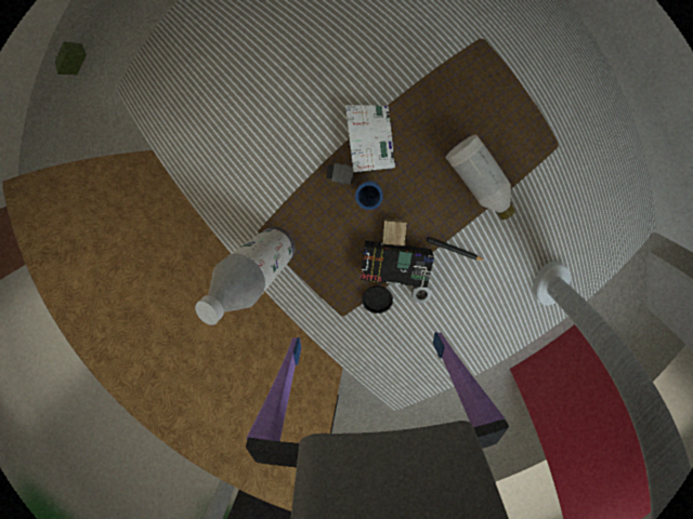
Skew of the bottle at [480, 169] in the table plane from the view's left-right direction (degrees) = 46
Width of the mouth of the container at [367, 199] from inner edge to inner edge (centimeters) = 2.9
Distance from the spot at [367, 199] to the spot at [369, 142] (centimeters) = 8.5
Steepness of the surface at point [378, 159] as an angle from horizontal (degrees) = 31
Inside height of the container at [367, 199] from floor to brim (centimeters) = 5.7
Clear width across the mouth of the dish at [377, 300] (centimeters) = 4.9
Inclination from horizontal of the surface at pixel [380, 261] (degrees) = 0
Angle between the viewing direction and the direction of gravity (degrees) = 24
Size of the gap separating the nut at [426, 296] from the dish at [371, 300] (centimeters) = 3.2
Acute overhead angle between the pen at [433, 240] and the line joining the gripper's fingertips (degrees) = 17
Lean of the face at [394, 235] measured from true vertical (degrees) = 90
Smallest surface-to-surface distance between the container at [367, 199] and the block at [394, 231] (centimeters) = 3.3
